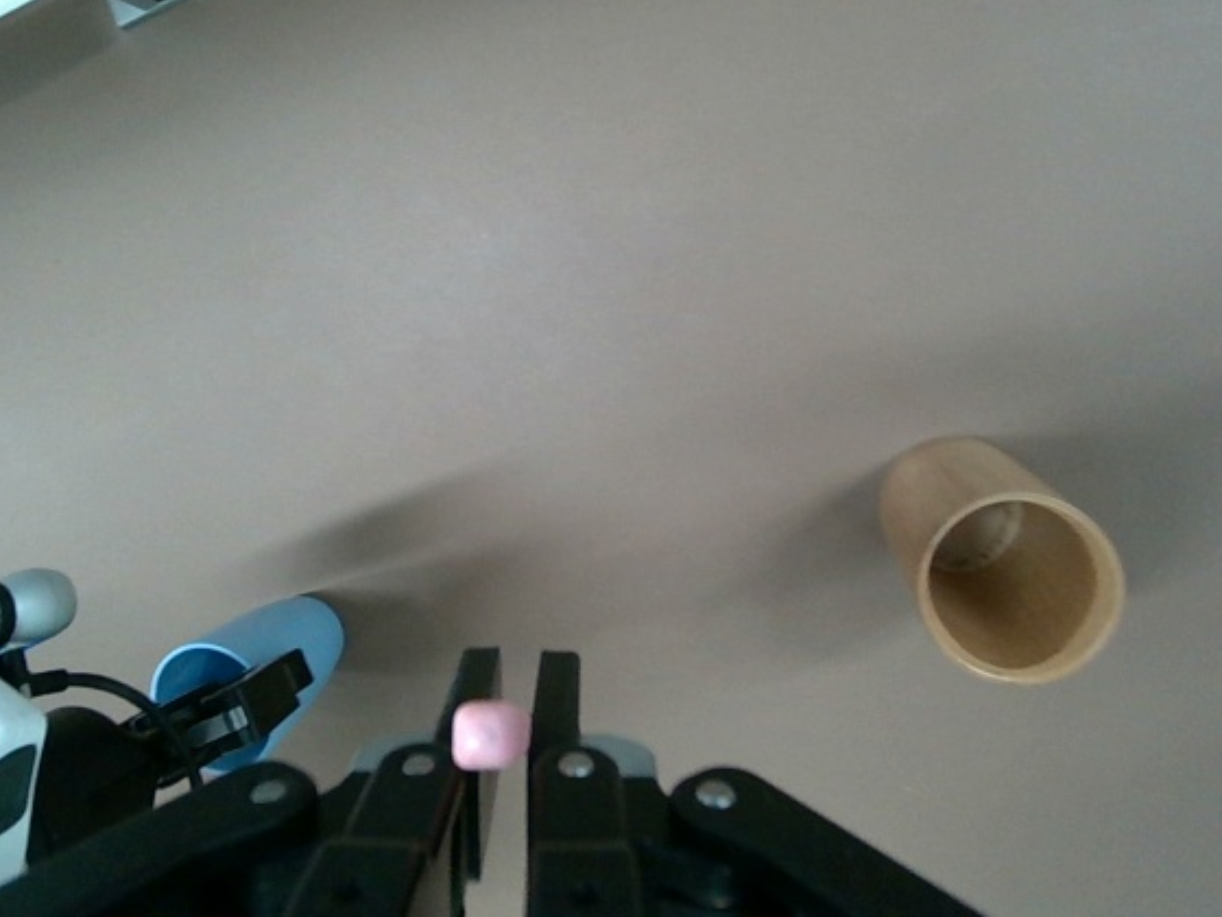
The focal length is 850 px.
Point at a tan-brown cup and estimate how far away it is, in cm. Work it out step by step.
Position in the image: (1013, 573)
Edge pixels: (884, 483), (1099, 647)
Span in pixels = √((1099 - 884)² + (647 - 483)²) = 270 px
Real span ≈ 13.5 cm
Depth = focal length × real span / span in pixels = 850 × 13.5 / 270 = 42.5 cm
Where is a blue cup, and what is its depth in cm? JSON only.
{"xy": [256, 638], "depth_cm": 48.7}
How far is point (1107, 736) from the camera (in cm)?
48.1
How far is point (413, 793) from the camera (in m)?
0.111
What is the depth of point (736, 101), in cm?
46.4
